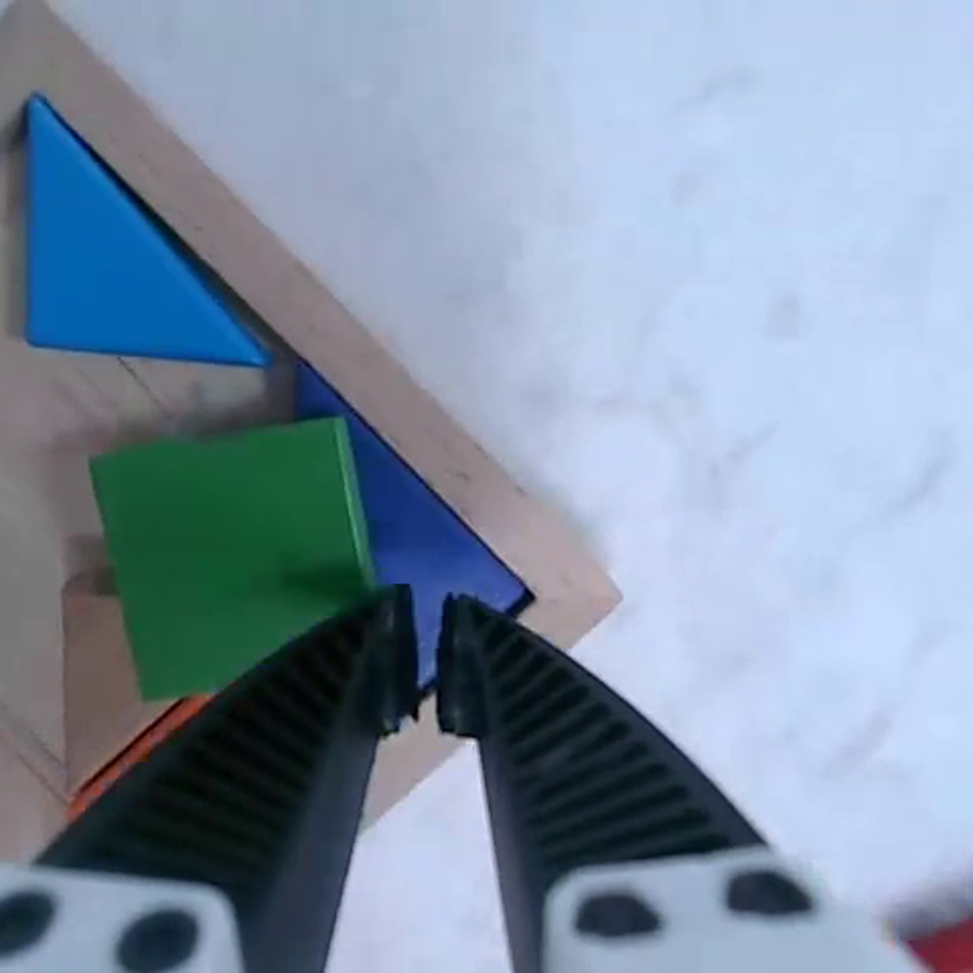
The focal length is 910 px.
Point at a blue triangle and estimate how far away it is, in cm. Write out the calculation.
Position in the image: (110, 276)
Opposite edges: (28, 342), (159, 222)
Span in the image = √((159 - 28)² + (342 - 222)²) = 178 px
True span ≈ 2.5 cm
Distance from the camera = focal length · true span / span in the image = 910 · 2.5 / 178 = 12.8 cm
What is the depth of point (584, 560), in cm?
13.8
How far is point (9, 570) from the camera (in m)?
0.140
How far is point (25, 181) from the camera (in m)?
0.130
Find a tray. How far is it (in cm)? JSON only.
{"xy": [463, 489], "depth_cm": 13.5}
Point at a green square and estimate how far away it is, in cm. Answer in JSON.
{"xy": [230, 546], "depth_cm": 13.1}
